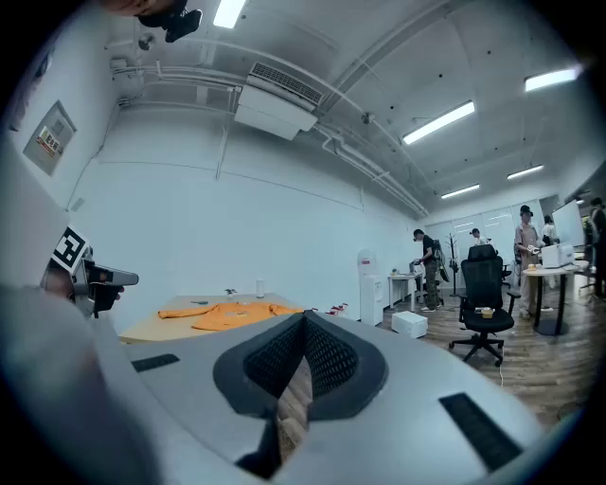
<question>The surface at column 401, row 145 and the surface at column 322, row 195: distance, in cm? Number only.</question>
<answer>175.9</answer>
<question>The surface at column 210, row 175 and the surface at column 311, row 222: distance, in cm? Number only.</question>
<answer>140.5</answer>
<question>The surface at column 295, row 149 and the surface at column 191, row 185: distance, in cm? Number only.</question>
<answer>165.3</answer>
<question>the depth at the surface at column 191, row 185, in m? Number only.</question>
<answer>1.251</answer>
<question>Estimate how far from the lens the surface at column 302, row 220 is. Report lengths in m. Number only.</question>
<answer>1.945</answer>
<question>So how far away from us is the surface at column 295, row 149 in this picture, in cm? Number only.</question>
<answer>211.4</answer>
